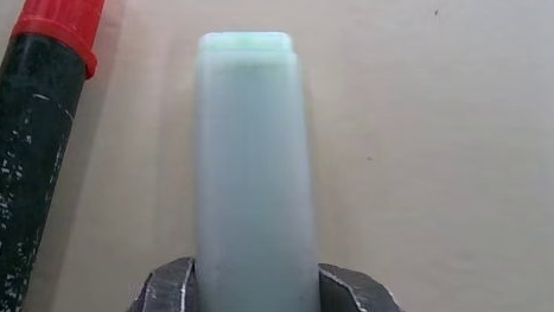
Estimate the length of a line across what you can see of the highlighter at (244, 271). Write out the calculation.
Actual size ≈ 2.3 cm
Edge pixels: (196, 272), (318, 270)
Size in the image = √((318 - 196)² + (272 - 270)²) = 122 px
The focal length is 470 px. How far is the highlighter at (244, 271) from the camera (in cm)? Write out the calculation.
Depth = focal length × actual size / size in the image = 470 × 2.3 / 122 = 8.9 cm
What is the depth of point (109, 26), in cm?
11.9
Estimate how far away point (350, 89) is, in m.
0.118
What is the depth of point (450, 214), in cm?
11.0
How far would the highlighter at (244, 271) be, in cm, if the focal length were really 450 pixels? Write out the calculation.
Depth = focal length × actual size / size in the image = 450 × 2.3 / 122 = 8.5 cm
